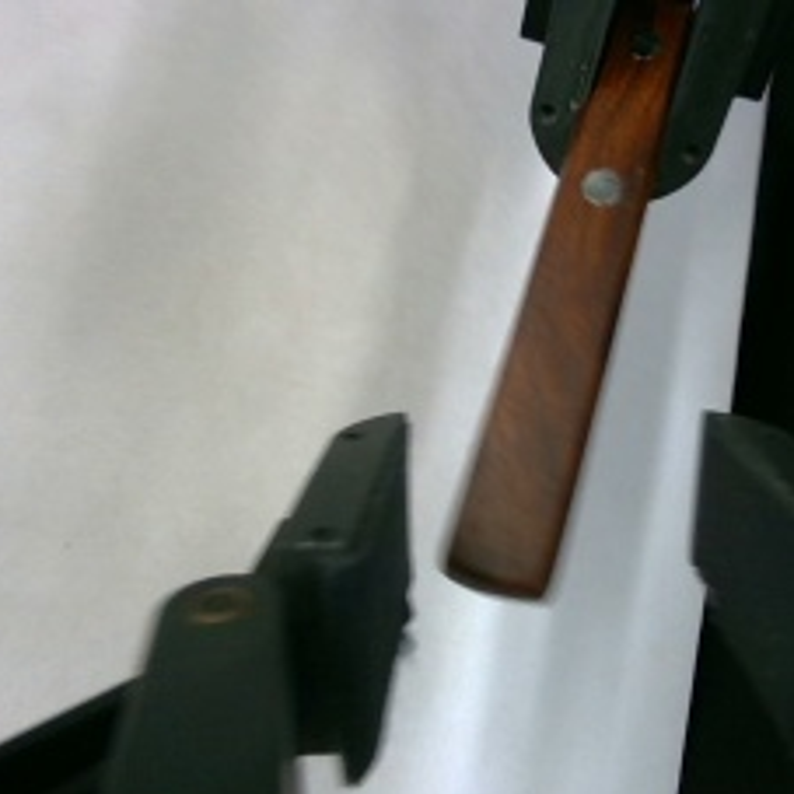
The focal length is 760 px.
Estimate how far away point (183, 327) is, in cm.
17.6
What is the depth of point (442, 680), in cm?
16.7
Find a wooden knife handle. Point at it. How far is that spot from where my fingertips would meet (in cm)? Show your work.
Where the fingertips would meet: at (557, 471), depth: about 11.4 cm
Wooden knife handle: at (526, 466), depth: about 10.6 cm
Forward = object depth - fingertip depth = 10.6 - 11.4 = -0.8 cm
Right of the fingertips: about -0.5 cm
Down from the fingertips: about -0.1 cm
Distance = sqrt(forward^2 + right^2 + down^2) = sqrt((-0.8)^2 + (-0.5)^2 + (-0.1)^2) = 0.9 cm
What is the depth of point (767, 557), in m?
0.08
